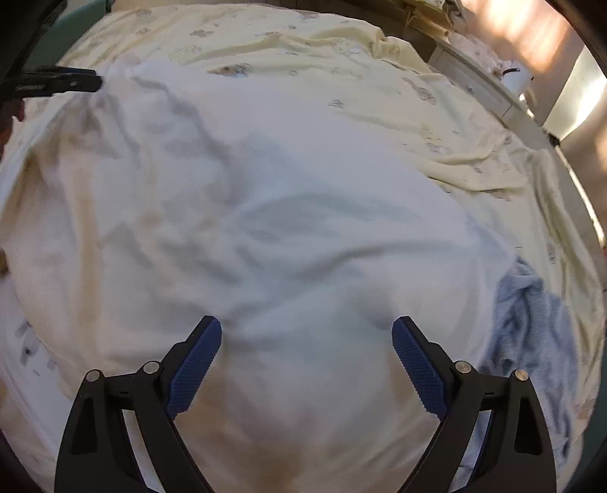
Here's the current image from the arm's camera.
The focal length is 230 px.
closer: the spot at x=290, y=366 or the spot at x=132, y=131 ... spot at x=290, y=366
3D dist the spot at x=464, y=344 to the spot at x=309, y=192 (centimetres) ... 16
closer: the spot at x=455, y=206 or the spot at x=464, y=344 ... spot at x=464, y=344
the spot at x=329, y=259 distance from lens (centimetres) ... 15
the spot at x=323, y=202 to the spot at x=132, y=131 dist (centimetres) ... 19
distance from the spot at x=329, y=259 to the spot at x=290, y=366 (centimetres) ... 7
